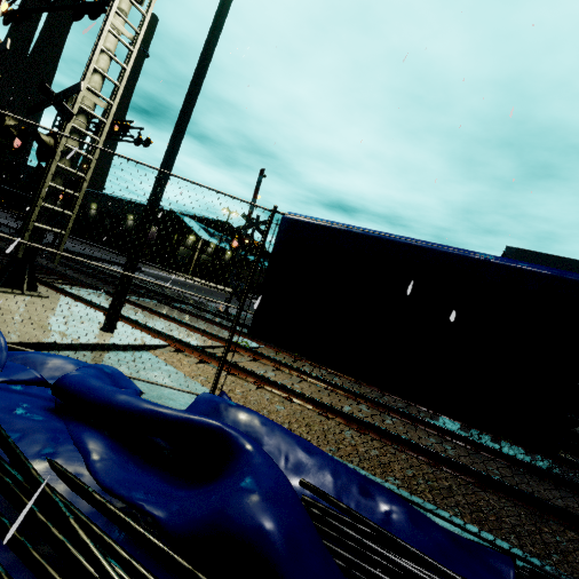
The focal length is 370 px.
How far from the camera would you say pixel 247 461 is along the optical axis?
322 cm

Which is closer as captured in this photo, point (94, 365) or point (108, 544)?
point (108, 544)

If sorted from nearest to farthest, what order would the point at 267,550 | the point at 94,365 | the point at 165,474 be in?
the point at 267,550
the point at 165,474
the point at 94,365

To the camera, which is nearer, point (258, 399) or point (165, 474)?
point (165, 474)

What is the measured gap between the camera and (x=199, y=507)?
2.70m

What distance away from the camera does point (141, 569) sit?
2.31 metres

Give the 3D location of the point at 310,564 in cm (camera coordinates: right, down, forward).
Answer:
(14, 175, 242)

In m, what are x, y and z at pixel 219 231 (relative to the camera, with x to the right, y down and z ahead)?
(-11.68, -9.73, 61.23)

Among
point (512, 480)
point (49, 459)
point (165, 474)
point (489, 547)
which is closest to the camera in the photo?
point (49, 459)

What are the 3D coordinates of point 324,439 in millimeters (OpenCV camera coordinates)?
(538, 2277, 5665)

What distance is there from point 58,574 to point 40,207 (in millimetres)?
8480

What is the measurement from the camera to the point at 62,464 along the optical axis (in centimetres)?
308

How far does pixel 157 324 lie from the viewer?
10.1 meters

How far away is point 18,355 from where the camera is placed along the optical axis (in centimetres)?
490

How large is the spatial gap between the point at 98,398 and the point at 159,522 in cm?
151

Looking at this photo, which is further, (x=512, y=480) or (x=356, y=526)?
(x=512, y=480)

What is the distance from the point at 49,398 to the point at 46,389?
1.05ft

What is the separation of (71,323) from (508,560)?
25.4ft

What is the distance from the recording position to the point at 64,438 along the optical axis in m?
3.36

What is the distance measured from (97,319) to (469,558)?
26.1 ft

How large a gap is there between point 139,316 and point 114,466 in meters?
7.69

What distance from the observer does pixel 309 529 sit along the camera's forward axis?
8.78 ft

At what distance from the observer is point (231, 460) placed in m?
3.36
